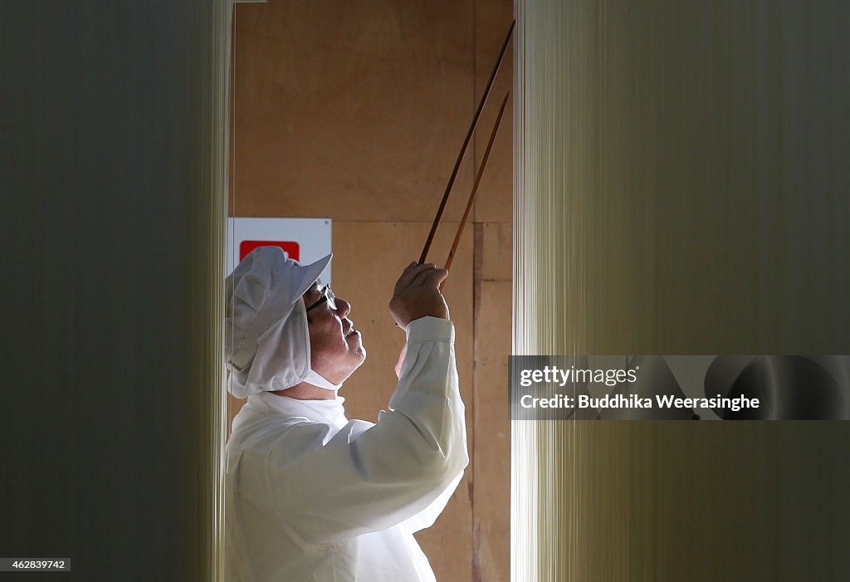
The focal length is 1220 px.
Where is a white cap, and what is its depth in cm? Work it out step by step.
Position in the image: (268, 321)
Endpoints: (259, 391), (276, 246)
Span in pixels = sqrt((276 - 259)^2 + (391 - 246)^2) = 146 px
Real span ≈ 27.1 cm
Depth = focal length * real span / span in pixels = 1220 * 27.1 / 146 = 226.5 cm
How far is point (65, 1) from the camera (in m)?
1.359
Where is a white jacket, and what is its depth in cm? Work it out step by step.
Position in the image: (348, 475)
Endpoints: (225, 567), (457, 391)
Span in pixels = sqrt((457 - 225)^2 + (567 - 391)^2) = 291 px
Real span ≈ 49.8 cm
Depth = focal length * real span / span in pixels = 1220 * 49.8 / 291 = 208.8 cm
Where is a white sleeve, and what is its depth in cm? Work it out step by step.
Position in the image: (379, 451)
Endpoints: (294, 531), (456, 376)
Span in pixels = sqrt((456 - 294)^2 + (531 - 376)^2) = 224 px
Real span ≈ 37.5 cm
Depth = focal length * real span / span in pixels = 1220 * 37.5 / 224 = 204.2 cm
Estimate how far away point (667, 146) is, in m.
1.401
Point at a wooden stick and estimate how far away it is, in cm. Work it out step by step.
Position in the image: (465, 146)
Endpoints: (419, 263), (515, 21)
Span in pixels = sqrt((515 - 419)^2 + (263 - 21)^2) = 260 px
Real span ≈ 44.5 cm
Depth = focal length * real span / span in pixels = 1220 * 44.5 / 260 = 208.8 cm
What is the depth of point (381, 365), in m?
3.115
